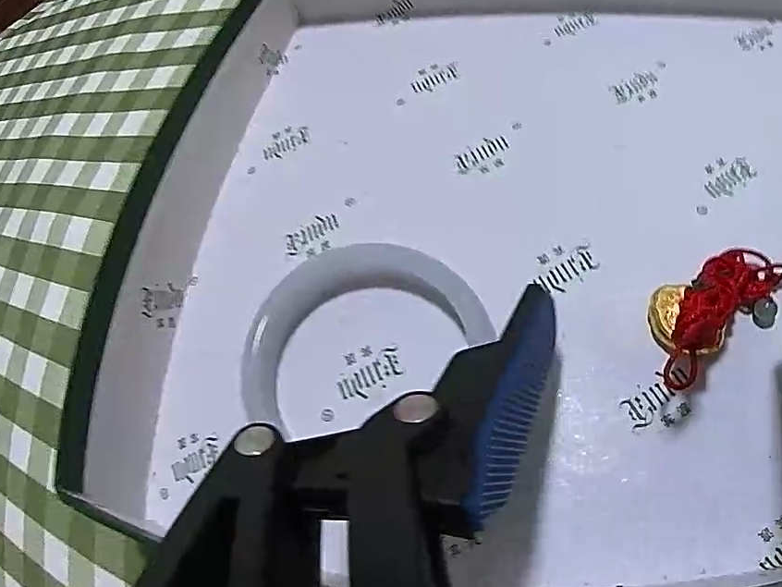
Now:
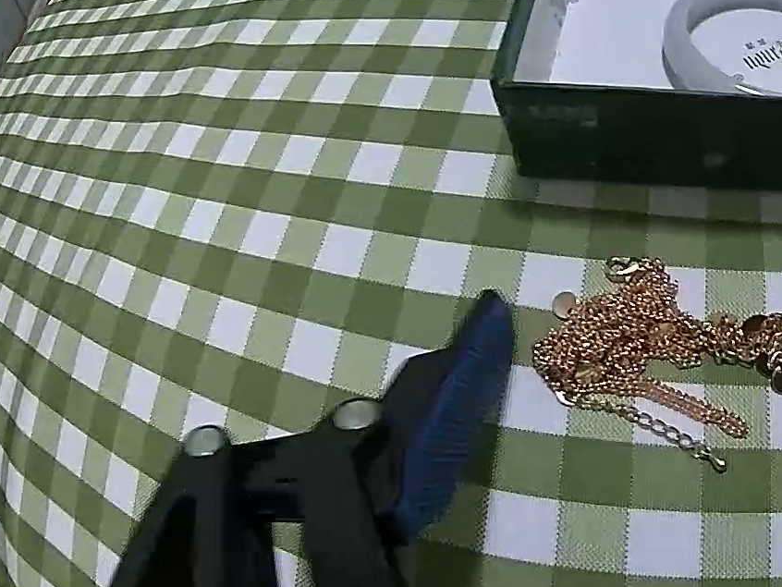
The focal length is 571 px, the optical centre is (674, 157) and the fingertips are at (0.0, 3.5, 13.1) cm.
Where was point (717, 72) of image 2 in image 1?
[289, 424]
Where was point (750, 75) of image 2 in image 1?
[340, 411]
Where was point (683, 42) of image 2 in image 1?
[259, 373]
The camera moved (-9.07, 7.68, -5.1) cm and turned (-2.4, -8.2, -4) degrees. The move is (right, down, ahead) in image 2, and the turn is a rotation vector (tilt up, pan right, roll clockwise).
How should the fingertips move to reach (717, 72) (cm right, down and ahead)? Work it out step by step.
Same point in image 1: (289, 424)
Lens distortion: too large to triangulate
Depth by eye ≈ 16.5 cm
Right of the camera = (x - centre x) * depth / focal length = (717 - 674) * 16.5 / 571 = 1.2 cm
Down from the camera = (y - centre y) * depth / focal length = (72 - 157) * 16.5 / 571 = -2.5 cm
Offset = (right, down, depth) - fingertips = (1.2, -2.5, 16.5) - (0.0, 3.5, 13.1) = (1.2, -6.0, 3.4) cm
Would closing now pinch that exact spot? no
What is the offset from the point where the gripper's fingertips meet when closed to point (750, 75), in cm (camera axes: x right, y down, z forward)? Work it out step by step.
Same point in image 1: (340, 411)
Lens distortion: too large to triangulate
Depth by eye ≈ 17.5 cm
Right of the camera = (x - centre x) * depth / focal length = (750 - 674) * 17.5 / 571 = 2.3 cm
Down from the camera = (y - centre y) * depth / focal length = (75 - 157) * 17.5 / 571 = -2.5 cm
Offset = (right, down, depth) - fingertips = (2.3, -2.5, 17.5) - (0.0, 3.5, 13.1) = (2.3, -6.0, 4.4) cm
Would closing now pinch that exact spot? no
